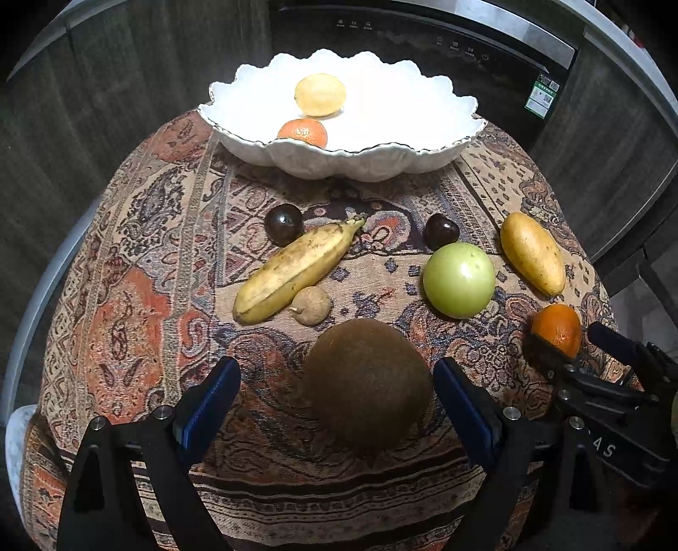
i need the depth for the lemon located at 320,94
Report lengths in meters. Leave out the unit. 0.227
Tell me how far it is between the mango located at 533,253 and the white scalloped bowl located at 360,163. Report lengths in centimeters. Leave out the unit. 14.7
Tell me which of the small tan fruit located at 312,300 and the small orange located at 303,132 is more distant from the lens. small orange
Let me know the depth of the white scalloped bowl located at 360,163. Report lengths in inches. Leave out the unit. 6.3
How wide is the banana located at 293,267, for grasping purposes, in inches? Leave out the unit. 1.1
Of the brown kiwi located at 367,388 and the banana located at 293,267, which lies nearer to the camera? brown kiwi
